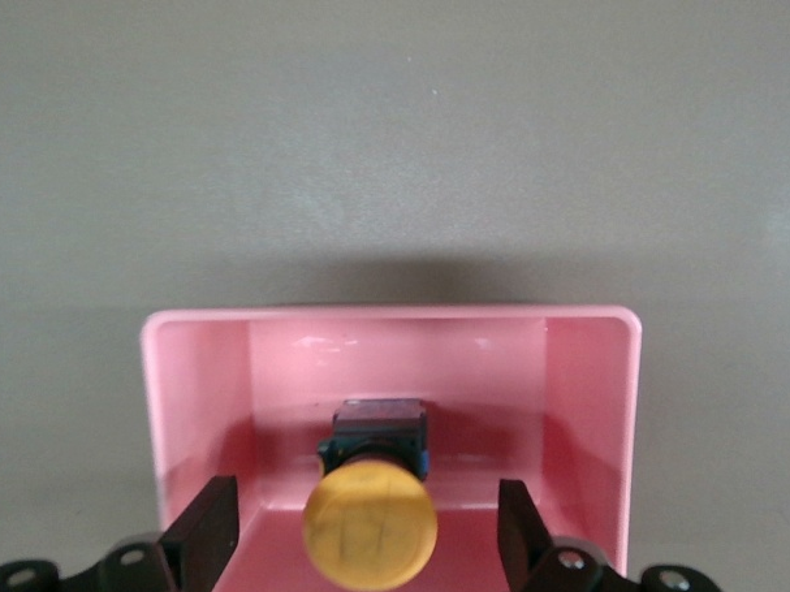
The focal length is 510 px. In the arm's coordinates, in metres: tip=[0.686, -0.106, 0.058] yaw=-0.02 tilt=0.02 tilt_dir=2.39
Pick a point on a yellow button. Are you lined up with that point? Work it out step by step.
Yellow button: at (372, 527)
Where the gripper would land: (372, 497)
Error right in the image: about 0.002 m
Error up in the image: about 0.002 m
Image right, in the arm's axes = (cos(yaw), sin(yaw)) = (cos(-0.02), sin(-0.02)) = (1.000, -0.020)
Image up, in the arm's axes = (-sin(yaw), cos(yaw)) = (0.020, 1.000)
Move = error right * image right + error up * image up = 0.002 * (1.000, -0.020) + 0.002 * (0.020, 1.000) = (0.002, 0.002) m
New position = tip + move = (0.686, -0.106) + (0.002, 0.002) = (0.688, -0.104) m
Distance to move = sqrt(0.002^2 + 0.002^2) = 0.003 m
Lined up (within 0.02 m)? 0.003 < 0.02, so yes
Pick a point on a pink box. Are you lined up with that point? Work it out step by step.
Pink box: at (195, 392)
Where the gripper would land: (372, 497)
Error right in the image: about -0.059 m
Error up in the image: about 0.034 m
Image right, in the arm's axes = (cos(yaw), sin(yaw)) = (cos(-0.02), sin(-0.02)) = (1.000, -0.020)
Image up, in the arm's axes = (-sin(yaw), cos(yaw)) = (0.020, 1.000)
Move = error right * image right + error up * image up = -0.059 * (1.000, -0.020) + 0.034 * (0.020, 1.000) = (-0.058, 0.035) m
New position = tip + move = (0.686, -0.106) + (-0.058, 0.035) = (0.628, -0.071) m
Distance to move = sqrt((-0.058)^2 + 0.035^2) = 0.068 m
Lined up (within 0.02 m)? 0.068 >= 0.02, so no
